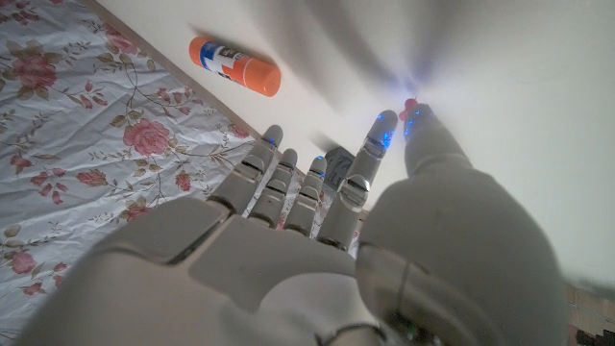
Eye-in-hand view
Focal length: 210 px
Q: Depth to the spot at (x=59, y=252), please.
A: 17.5 in
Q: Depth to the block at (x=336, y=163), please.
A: 11.3 in
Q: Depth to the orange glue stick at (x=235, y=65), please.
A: 8.0 in
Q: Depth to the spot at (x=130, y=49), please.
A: 18.2 in
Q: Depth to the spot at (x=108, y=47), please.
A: 17.5 in
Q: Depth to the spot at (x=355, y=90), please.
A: 7.0 in
